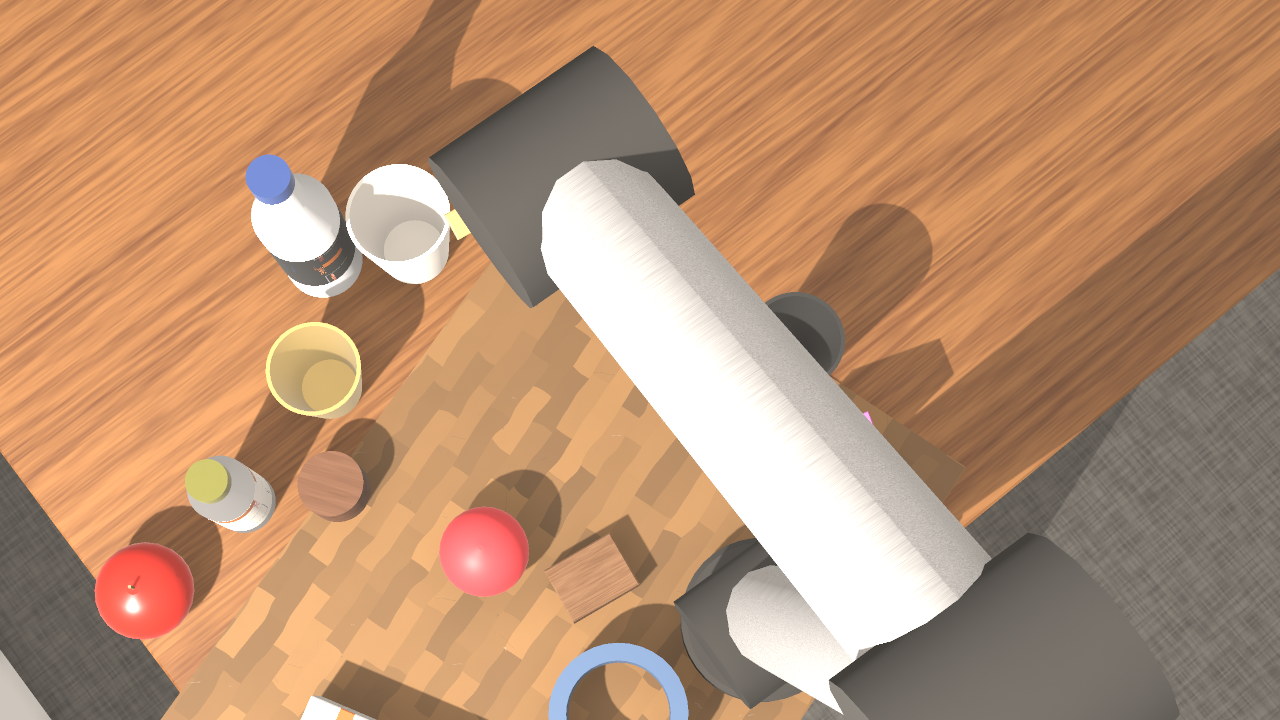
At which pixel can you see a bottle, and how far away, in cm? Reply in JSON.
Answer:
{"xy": [230, 494], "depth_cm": 132.6}

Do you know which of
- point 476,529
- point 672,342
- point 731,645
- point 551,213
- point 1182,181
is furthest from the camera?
point 1182,181

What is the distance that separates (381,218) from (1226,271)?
0.663 meters

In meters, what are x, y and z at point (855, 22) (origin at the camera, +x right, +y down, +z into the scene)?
(0.174, -0.273, 1.515)

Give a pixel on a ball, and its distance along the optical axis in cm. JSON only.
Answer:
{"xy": [484, 551], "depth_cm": 136.5}

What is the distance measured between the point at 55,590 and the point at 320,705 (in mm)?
900

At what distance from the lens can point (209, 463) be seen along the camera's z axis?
1310mm

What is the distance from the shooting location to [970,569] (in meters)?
0.738

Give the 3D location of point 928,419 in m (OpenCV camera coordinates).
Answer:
(0.223, 0.046, 1.453)

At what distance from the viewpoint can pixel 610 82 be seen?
0.909 m

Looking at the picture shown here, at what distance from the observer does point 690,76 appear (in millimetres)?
1506

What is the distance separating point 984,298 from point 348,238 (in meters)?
0.495

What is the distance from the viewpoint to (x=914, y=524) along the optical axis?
75.3 centimetres

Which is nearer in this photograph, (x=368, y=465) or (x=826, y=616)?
(x=826, y=616)

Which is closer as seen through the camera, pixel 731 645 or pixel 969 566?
pixel 969 566

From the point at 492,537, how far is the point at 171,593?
0.238 meters

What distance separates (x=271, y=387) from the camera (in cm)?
137.6

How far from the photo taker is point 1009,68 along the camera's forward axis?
1508mm

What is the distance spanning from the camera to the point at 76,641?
214.1 centimetres
